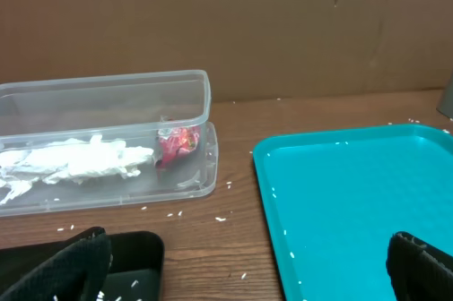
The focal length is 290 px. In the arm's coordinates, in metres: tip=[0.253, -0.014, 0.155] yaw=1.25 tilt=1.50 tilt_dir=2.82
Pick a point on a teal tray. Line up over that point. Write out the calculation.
Teal tray: pixel (384, 202)
Where the gripper would land: below the picture
Offset right in the picture: about 0.158 m
Offset up in the picture: about 0.195 m
Picture right, in the arm's axes = (cos(yaw), sin(yaw)) = (cos(1.25), sin(1.25)) = (0.315, 0.949)
Picture up, in the arm's axes = (-sin(yaw), cos(yaw)) = (-0.949, 0.315)
Move = offset right * picture right + offset up * picture up = 0.158 * (0.315, 0.949) + 0.195 * (-0.949, 0.315) = (-0.135, 0.211) m
Goal = tip + move = (0.253, -0.014) + (-0.135, 0.211) = (0.118, 0.197) m
Distance to move = sqrt((-0.135)^2 + 0.211^2) = 0.250 m
Lined up before the move (within 0.02 m)? 0.250 >= 0.02, so no
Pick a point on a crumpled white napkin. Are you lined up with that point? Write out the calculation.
Crumpled white napkin: pixel (69, 160)
Where the gripper would land: below the picture
Offset right in the picture: about -0.210 m
Offset up in the picture: about 0.215 m
Picture right, in the arm's axes = (cos(yaw), sin(yaw)) = (cos(1.25), sin(1.25)) = (0.315, 0.949)
Picture up, in the arm's axes = (-sin(yaw), cos(yaw)) = (-0.949, 0.315)
Move = offset right * picture right + offset up * picture up = -0.210 * (0.315, 0.949) + 0.215 * (-0.949, 0.315) = (-0.270, -0.132) m
Goal = tip + move = (0.253, -0.014) + (-0.270, -0.132) = (-0.017, -0.146) m
Distance to move = sqrt((-0.270)^2 + (-0.132)^2) = 0.301 m
Lined up (within 0.02 m)? 0.301 >= 0.02, so no
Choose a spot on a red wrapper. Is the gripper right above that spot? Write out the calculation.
Red wrapper: pixel (179, 143)
Where the gripper would land: below the picture
Offset right in the picture: about -0.080 m
Offset up in the picture: about 0.222 m
Picture right, in the arm's axes = (cos(yaw), sin(yaw)) = (cos(1.25), sin(1.25)) = (0.315, 0.949)
Picture up, in the arm's axes = (-sin(yaw), cos(yaw)) = (-0.949, 0.315)
Move = offset right * picture right + offset up * picture up = -0.080 * (0.315, 0.949) + 0.222 * (-0.949, 0.315) = (-0.236, -0.006) m
Goal = tip + move = (0.253, -0.014) + (-0.236, -0.006) = (0.017, -0.020) m
Distance to move = sqrt((-0.236)^2 + (-0.006)^2) = 0.236 m
Lined up (within 0.02 m)? 0.236 >= 0.02, so no
